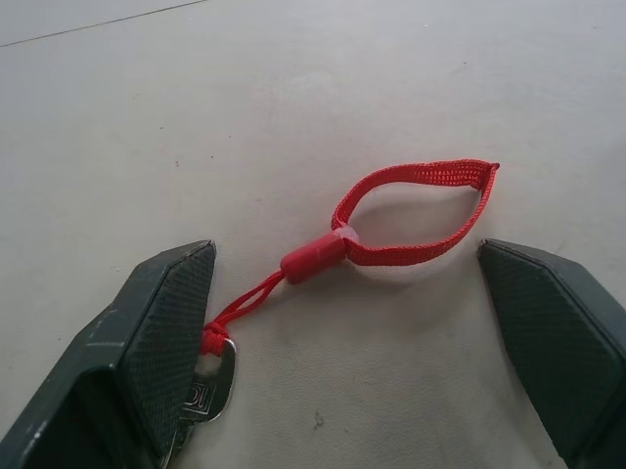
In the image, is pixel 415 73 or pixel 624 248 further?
pixel 415 73

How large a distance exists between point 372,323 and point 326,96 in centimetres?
8.0

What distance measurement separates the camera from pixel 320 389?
8.9cm

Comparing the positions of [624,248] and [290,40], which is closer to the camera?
[624,248]

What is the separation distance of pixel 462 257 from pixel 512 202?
2.2 cm

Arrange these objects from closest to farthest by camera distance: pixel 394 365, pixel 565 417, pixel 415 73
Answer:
pixel 565 417 < pixel 394 365 < pixel 415 73

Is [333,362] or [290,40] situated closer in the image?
[333,362]

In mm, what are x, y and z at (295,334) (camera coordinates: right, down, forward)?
(-4, 24, 95)

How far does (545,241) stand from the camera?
0.103 metres

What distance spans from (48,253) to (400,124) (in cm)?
11.3

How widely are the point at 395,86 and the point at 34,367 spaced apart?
13.4 centimetres

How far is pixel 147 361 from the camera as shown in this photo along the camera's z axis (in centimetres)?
6.3

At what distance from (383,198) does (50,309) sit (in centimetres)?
9.5

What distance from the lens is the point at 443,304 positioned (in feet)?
0.320

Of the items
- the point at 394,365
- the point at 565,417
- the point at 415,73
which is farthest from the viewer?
the point at 415,73

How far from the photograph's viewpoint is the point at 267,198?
0.375 feet

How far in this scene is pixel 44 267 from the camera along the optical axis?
105mm

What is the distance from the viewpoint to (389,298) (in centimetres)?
9.8

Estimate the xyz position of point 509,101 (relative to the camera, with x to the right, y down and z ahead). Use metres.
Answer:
(0.067, -0.046, 0.130)

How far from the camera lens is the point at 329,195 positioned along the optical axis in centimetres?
11.3

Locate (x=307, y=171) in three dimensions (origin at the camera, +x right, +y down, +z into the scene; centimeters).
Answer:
(-0.2, -2.0, 11.8)

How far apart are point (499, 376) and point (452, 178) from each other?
0.178 ft

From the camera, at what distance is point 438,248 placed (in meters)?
0.096
